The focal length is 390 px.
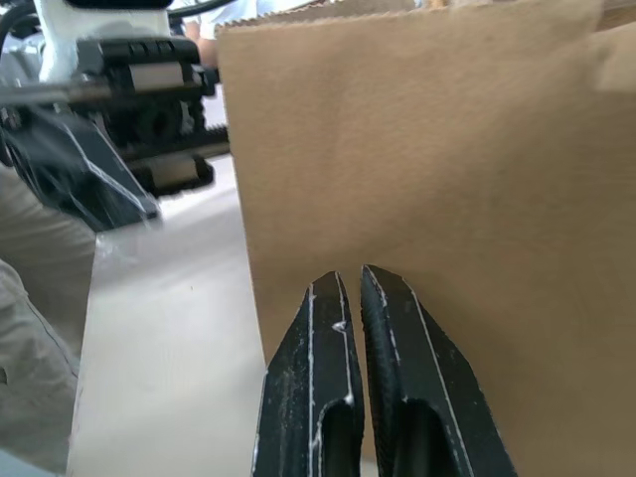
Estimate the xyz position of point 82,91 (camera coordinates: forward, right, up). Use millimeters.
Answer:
(122, -73, 46)

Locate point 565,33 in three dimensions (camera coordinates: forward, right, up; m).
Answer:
(0.066, 0.043, 0.035)

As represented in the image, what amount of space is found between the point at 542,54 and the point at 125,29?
0.144 metres

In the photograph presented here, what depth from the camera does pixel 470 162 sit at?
0.079m

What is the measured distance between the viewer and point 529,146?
0.073 metres

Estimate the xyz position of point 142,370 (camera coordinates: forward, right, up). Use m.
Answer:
(0.189, -0.084, -0.065)

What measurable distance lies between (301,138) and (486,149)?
3.9 centimetres

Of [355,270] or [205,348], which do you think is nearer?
[355,270]

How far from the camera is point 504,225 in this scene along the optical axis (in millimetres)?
81

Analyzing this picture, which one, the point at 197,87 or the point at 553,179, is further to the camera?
the point at 197,87

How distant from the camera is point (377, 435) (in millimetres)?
70

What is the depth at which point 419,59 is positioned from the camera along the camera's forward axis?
0.076m

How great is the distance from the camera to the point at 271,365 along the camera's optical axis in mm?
67

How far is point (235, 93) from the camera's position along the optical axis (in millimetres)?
88

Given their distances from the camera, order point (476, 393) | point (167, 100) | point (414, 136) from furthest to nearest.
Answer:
point (167, 100) > point (414, 136) > point (476, 393)

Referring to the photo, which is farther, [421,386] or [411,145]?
[411,145]

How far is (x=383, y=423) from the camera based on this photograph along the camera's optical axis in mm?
66

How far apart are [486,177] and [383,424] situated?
0.168ft

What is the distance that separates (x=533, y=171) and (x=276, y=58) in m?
0.057

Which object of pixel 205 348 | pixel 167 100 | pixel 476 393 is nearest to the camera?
pixel 476 393

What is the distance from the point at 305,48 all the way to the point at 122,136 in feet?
0.282

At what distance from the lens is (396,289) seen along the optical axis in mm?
81

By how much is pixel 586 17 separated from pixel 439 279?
5.5 cm
